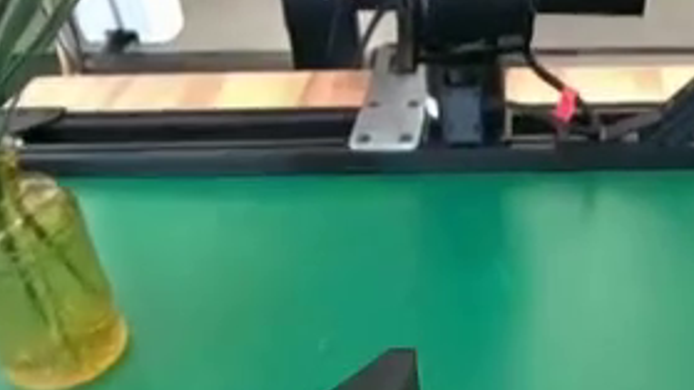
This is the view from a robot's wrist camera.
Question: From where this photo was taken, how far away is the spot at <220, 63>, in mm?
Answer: Its depth is about 2891 mm.

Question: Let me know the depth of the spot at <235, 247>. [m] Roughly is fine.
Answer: Approximately 0.54 m.

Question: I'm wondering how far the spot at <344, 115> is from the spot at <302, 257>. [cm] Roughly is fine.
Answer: Approximately 16 cm.

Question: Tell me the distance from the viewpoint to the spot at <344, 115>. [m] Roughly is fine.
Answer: 0.64 m or so.

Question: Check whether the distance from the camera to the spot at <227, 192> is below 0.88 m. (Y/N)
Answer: Y.

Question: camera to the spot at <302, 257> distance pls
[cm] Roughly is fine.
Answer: The depth is 52 cm.

